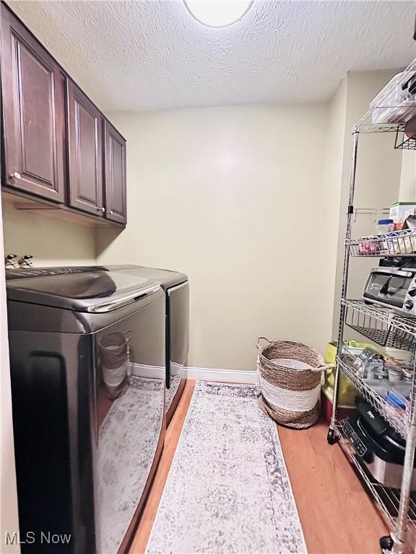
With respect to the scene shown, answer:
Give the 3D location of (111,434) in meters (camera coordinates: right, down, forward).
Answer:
(-0.30, 0.49, 0.80)

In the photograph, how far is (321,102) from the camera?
6.75ft

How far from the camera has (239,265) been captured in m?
2.25

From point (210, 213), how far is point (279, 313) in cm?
107

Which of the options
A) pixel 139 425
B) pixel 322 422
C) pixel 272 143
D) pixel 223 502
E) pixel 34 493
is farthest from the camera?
pixel 272 143

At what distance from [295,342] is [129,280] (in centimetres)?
157

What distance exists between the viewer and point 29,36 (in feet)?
3.59

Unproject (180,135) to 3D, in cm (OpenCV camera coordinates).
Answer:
(-23, -122, 220)

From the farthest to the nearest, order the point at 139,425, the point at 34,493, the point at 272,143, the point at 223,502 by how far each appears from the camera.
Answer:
the point at 272,143
the point at 223,502
the point at 139,425
the point at 34,493

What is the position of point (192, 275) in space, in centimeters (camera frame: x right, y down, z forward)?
(-14, -1, 231)

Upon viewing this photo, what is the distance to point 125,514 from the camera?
0.93 m

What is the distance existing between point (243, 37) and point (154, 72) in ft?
2.06

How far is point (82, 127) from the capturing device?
5.02 feet

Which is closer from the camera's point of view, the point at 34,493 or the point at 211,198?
the point at 34,493

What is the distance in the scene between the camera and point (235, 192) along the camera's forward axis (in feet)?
7.22

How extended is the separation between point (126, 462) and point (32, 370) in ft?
1.59

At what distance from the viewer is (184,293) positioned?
1.96 meters

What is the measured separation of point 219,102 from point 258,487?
2.61 meters

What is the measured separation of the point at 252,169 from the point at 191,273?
1.04 meters

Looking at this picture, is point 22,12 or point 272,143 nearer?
point 22,12

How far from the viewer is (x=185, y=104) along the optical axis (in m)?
2.12

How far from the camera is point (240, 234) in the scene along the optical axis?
2.23m

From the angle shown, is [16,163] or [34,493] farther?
[16,163]
